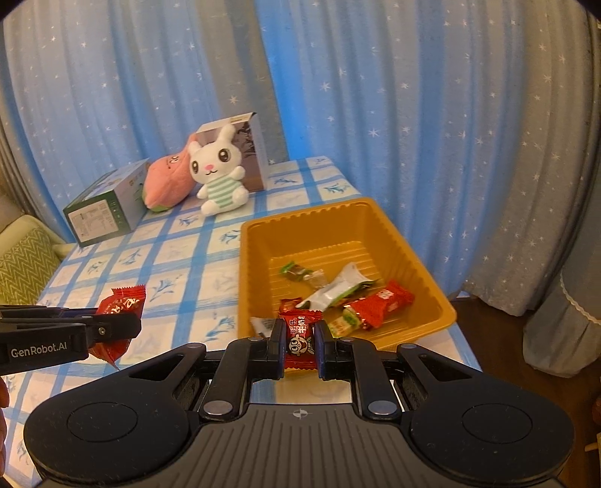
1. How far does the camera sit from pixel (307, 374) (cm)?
28.8
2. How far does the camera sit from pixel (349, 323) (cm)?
32.0
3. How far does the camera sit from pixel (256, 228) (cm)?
43.1
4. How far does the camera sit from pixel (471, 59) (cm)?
54.6
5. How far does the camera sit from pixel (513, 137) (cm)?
66.7
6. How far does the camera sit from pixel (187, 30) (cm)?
60.1
